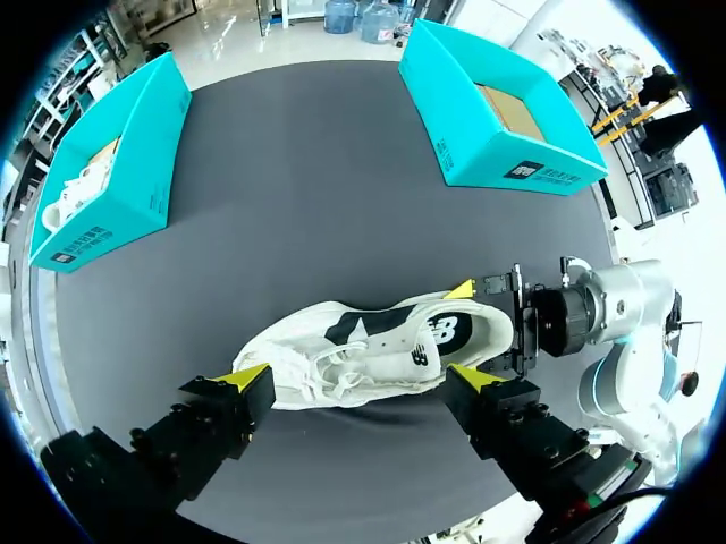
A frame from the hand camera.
Prompt: What's the depth of the shoe located at 374,346 in this frame (centimeters)? Reply in plain English.
Response: 19.2 centimeters or so.

Prompt: Need depth of the spot at pixel 289,102 from the camera. (Unit: centimeters) Reply in plain English.
Response: I'd say 30.6 centimeters.

Prompt: how far between the shoe located at 374,346 and the spot at pixel 290,125
(Unit: centimeters) Reply in plain English.
Response: Around 33.2 centimeters.

Prompt: The spot at pixel 176,238 or the spot at pixel 388,373, which one's closer? Reply in plain English.
Response: The spot at pixel 388,373 is the nearer one.

